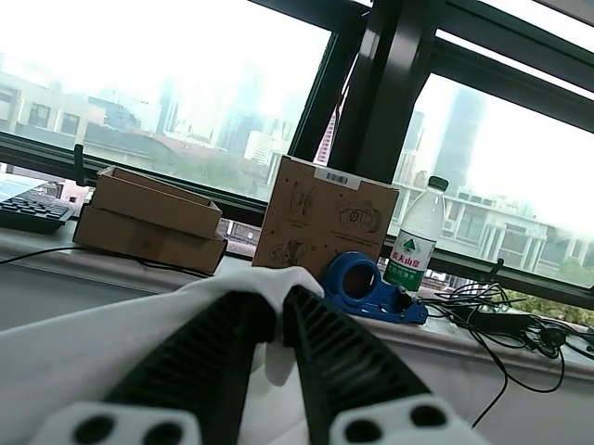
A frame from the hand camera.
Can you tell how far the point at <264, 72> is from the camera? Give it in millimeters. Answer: 985 millimeters.
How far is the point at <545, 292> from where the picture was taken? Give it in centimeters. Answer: 108.8 centimeters.
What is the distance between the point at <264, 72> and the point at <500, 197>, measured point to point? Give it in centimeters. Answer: 68.3 centimeters.
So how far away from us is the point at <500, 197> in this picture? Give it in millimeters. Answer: 1103 millimeters.
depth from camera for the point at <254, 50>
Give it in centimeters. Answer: 97.0 centimeters.
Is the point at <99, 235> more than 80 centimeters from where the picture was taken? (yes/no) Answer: No.
